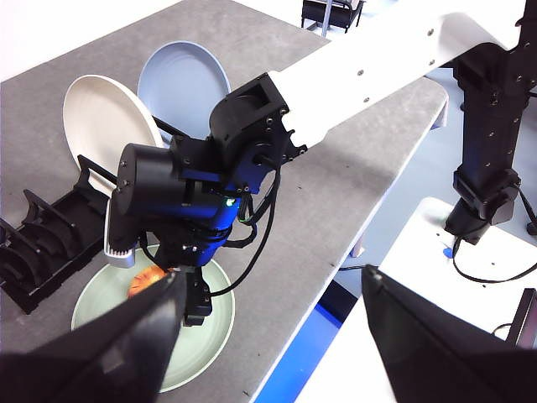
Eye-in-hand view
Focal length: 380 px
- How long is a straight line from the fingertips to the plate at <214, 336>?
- Approximately 39.0 centimetres.
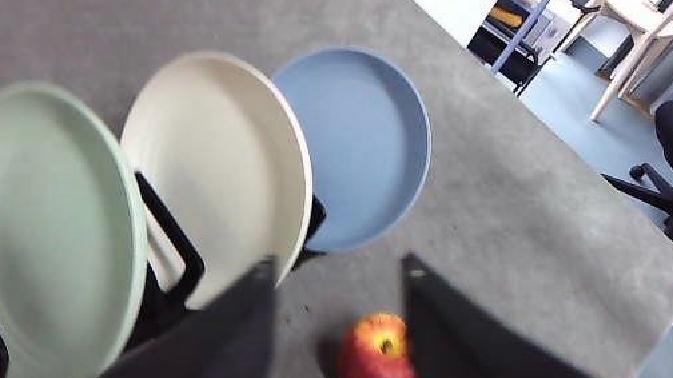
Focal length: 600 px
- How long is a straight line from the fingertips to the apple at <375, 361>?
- Approximately 38.3 centimetres.
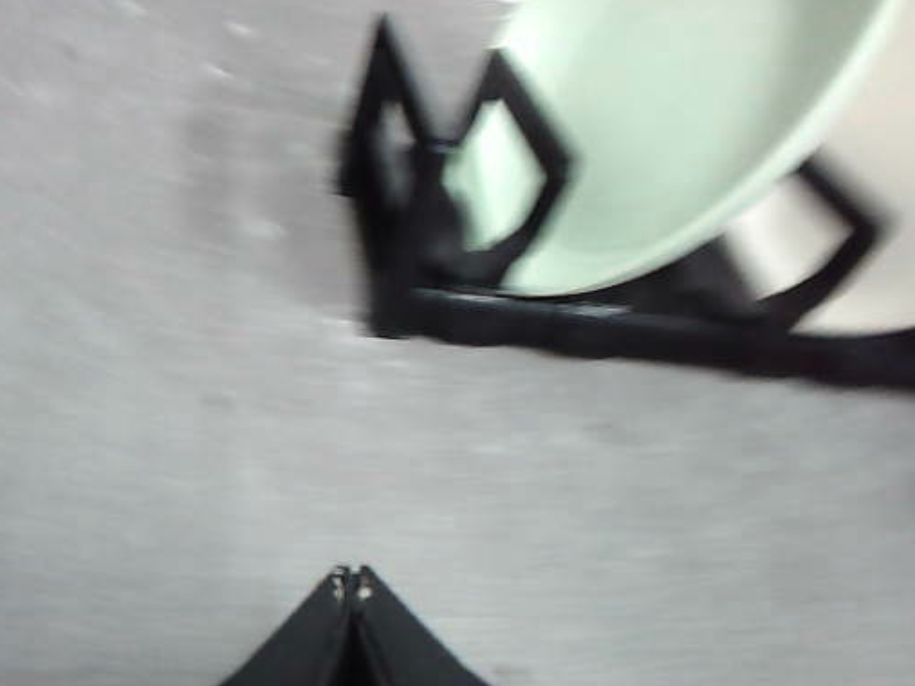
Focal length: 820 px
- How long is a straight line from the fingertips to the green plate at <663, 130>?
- Approximately 25.6 centimetres.
